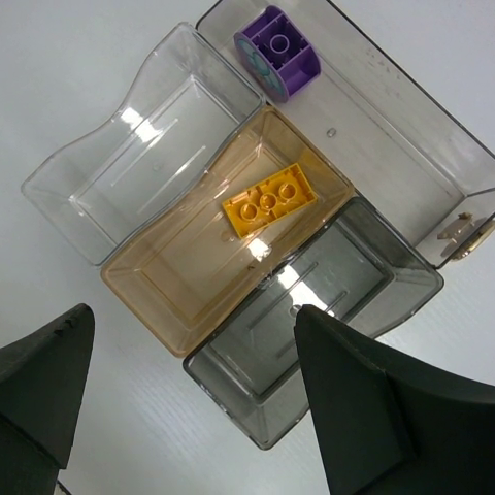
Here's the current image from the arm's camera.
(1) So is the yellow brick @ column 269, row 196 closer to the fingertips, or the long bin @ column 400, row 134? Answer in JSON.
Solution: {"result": "yellow brick"}
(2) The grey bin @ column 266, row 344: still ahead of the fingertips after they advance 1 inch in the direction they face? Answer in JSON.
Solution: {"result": true}
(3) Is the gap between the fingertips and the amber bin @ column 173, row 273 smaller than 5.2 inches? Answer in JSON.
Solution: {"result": false}
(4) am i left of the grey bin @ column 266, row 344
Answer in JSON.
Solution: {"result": true}
